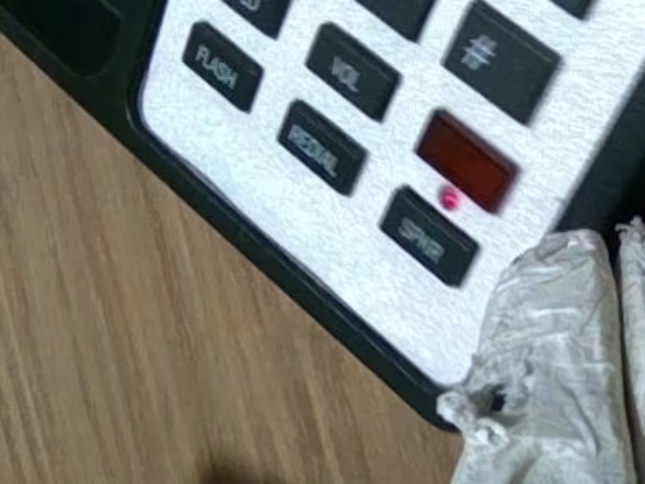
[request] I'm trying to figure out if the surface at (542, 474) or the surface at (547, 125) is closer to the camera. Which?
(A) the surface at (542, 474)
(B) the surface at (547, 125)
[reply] A
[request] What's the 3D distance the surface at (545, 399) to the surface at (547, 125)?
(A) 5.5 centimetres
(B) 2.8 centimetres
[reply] A
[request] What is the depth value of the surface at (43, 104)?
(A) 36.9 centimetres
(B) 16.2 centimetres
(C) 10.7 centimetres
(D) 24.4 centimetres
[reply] D
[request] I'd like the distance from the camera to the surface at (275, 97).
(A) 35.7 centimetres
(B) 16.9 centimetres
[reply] B
